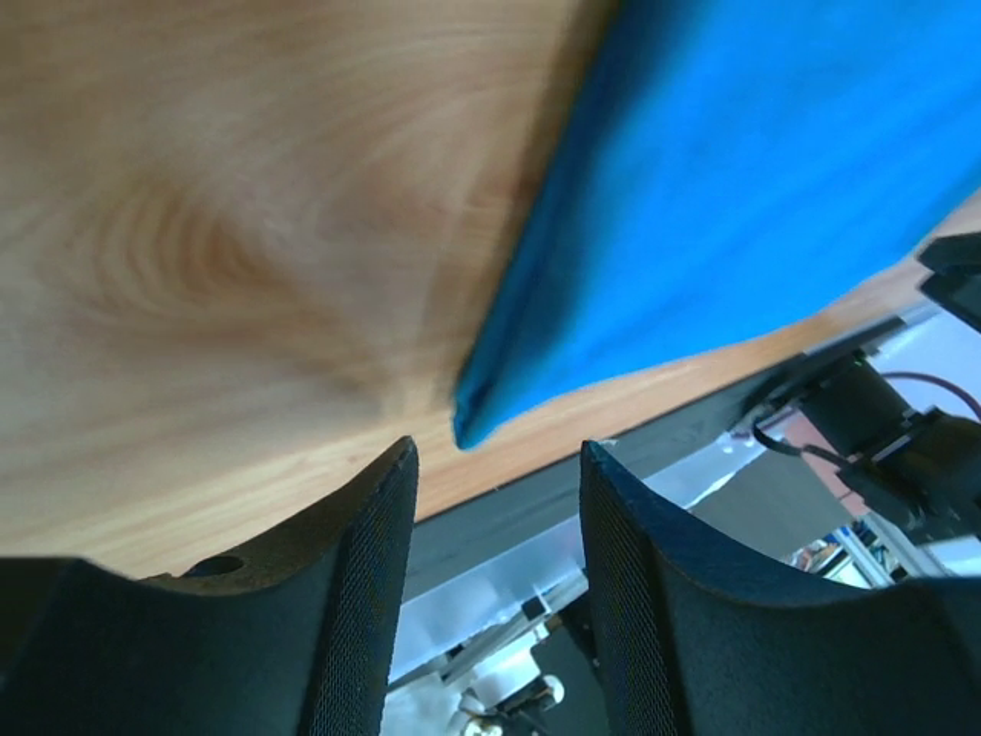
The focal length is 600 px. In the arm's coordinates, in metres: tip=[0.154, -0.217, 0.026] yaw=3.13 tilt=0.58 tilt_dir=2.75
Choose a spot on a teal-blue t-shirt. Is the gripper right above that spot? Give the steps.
Teal-blue t-shirt: pixel (736, 201)
Going straight down, the gripper lands at: (470, 413)
Offset right in the image ~ 0.066 m
Offset up in the image ~ 0.045 m
Image right, in the arm's axes = (cos(yaw), sin(yaw)) = (cos(3.13), sin(3.13)) = (-1.000, 0.012)
Image up, in the arm's axes = (-sin(yaw), cos(yaw)) = (-0.012, -1.000)
Move = offset right * image right + offset up * image up = 0.066 * (-1.000, 0.012) + 0.045 * (-0.012, -1.000) = (-0.067, -0.044) m
Target = tip + move = (0.154, -0.217) + (-0.067, -0.044) = (0.087, -0.261) m
Distance to move = sqrt((-0.067)**2 + (-0.044)**2) = 0.080 m
Lined up (within 0.02 m)? 0.080 >= 0.02, so no
